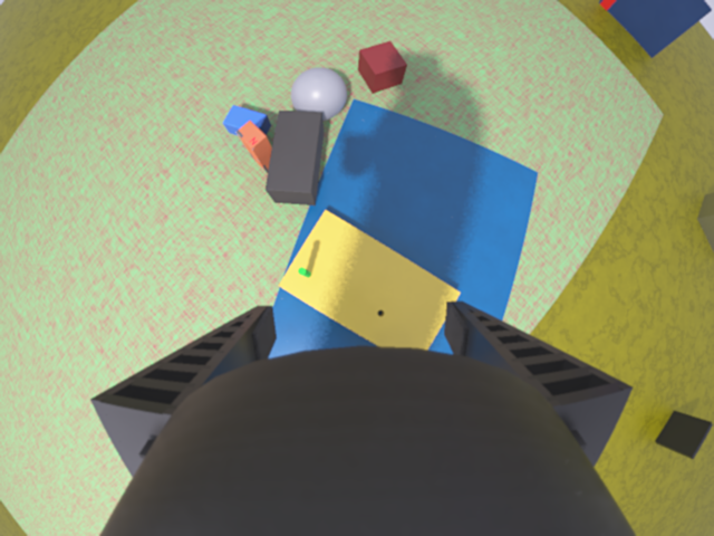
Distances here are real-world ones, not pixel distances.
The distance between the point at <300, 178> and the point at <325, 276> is 10.6 centimetres.
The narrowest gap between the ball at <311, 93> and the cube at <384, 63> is 3.7 centimetres.
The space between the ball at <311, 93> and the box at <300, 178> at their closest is 0.4 centimetres.
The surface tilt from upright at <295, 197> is 1°.
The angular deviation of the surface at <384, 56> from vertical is 90°.
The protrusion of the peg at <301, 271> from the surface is 5.7 centimetres.
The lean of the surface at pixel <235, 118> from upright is 89°.
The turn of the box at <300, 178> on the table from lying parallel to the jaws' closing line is 84°.
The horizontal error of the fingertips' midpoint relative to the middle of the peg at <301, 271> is 5.3 centimetres.
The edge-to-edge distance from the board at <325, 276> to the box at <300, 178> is 1.5 centimetres.
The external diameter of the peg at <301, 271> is 0.7 centimetres.
